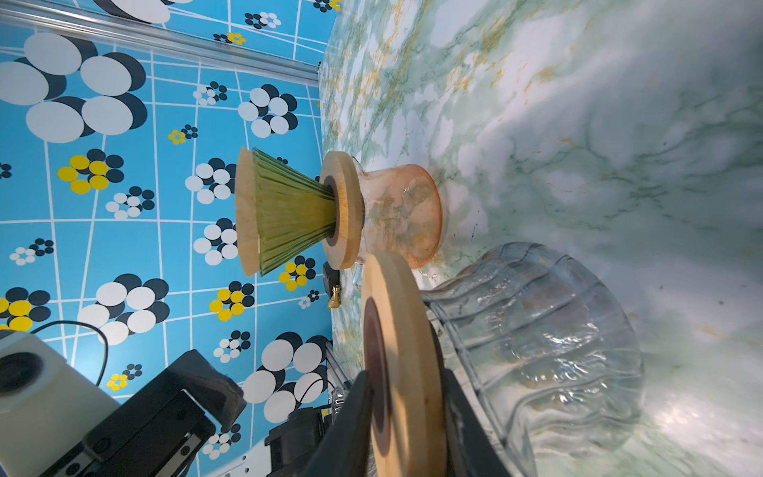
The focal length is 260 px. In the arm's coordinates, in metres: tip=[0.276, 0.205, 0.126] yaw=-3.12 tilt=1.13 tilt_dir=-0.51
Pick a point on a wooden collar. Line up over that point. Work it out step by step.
Wooden collar: at (412, 330)
Spot straight below the gripper: (400, 383)
Gap right in the image ≈ 0.011 m
Gap up in the image ≈ 0.021 m
Image right, in the arm's axes = (cos(yaw), sin(yaw)) = (cos(-3.12), sin(-3.12)) = (-1.000, -0.022)
Image up, in the arm's axes = (-sin(yaw), cos(yaw)) = (0.022, -1.000)
Move = gap right · image right + gap up · image up = 0.011 · (-1.000, -0.022) + 0.021 · (0.022, -1.000) = (-0.011, -0.021) m
Goal = tip + move = (0.276, 0.205) + (-0.011, -0.021) = (0.265, 0.184) m
Length of the move = √((-0.011)² + (-0.021)²) = 0.024 m
Lined up to begin with (within 0.02 m)? 0.024 ≥ 0.02, so no
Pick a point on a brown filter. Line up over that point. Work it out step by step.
Brown filter: at (246, 211)
Spot straight below the gripper: (400, 383)
Gap right in the image ≈ -0.119 m
Gap up in the image ≈ 0.064 m
Image right, in the arm's axes = (cos(yaw), sin(yaw)) = (cos(-3.12), sin(-3.12)) = (-1.000, -0.022)
Image up, in the arm's axes = (-sin(yaw), cos(yaw)) = (0.022, -1.000)
Move = gap right · image right + gap up · image up = -0.119 · (-1.000, -0.022) + 0.064 · (0.022, -1.000) = (0.120, -0.061) m
Goal = tip + move = (0.276, 0.205) + (0.120, -0.061) = (0.396, 0.144) m
Length of the move = √(0.120² + (-0.061)²) = 0.135 m
Lined up to begin with (within 0.02 m)? 0.135 ≥ 0.02, so no
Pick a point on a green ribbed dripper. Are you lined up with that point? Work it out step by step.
Green ribbed dripper: at (293, 215)
Spot straight below the gripper: (400, 383)
Gap right in the image ≈ -0.127 m
Gap up in the image ≈ 0.063 m
Image right, in the arm's axes = (cos(yaw), sin(yaw)) = (cos(-3.12), sin(-3.12)) = (-1.000, -0.022)
Image up, in the arm's axes = (-sin(yaw), cos(yaw)) = (0.022, -1.000)
Move = gap right · image right + gap up · image up = -0.127 · (-1.000, -0.022) + 0.063 · (0.022, -1.000) = (0.128, -0.060) m
Goal = tip + move = (0.276, 0.205) + (0.128, -0.060) = (0.404, 0.145) m
Length of the move = √(0.128² + (-0.060)²) = 0.141 m
Lined up (within 0.02 m)? 0.141 ≥ 0.02, so no
